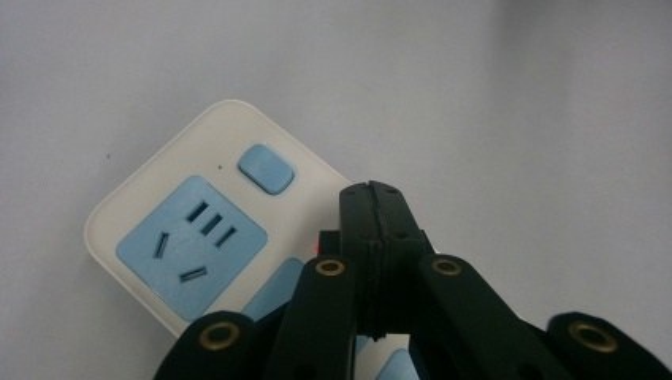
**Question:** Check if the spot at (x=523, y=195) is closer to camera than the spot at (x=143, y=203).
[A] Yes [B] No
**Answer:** B

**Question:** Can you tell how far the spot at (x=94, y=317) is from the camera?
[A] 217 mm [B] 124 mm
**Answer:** B

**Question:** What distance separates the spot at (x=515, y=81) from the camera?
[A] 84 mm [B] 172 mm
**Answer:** B

